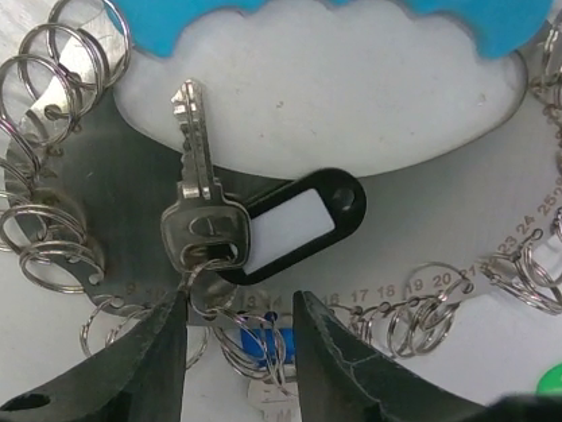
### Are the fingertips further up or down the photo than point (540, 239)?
down

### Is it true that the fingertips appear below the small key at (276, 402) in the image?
no

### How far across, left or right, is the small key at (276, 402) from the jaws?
right: 1.2 cm

